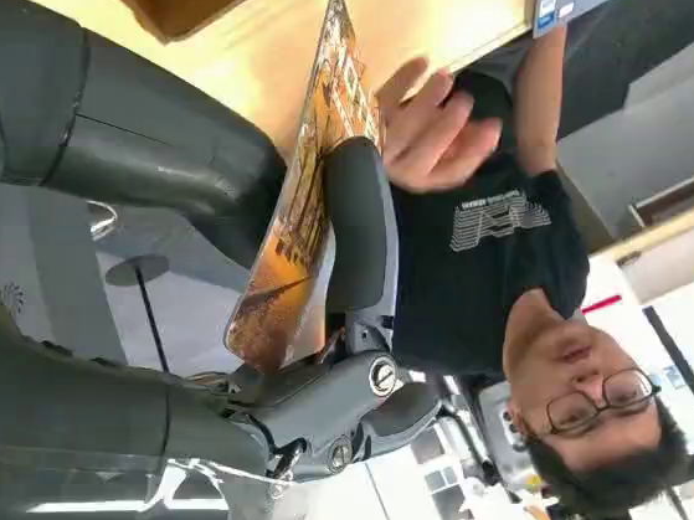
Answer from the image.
lens-to-point at (406, 273) distance:
84.1 cm.
the point at (366, 14) observed depth:
48.7 cm.
depth to the point at (499, 287):
85.9 cm.
how much farther the point at (109, 343) is than the point at (559, 313):
39.8 cm.
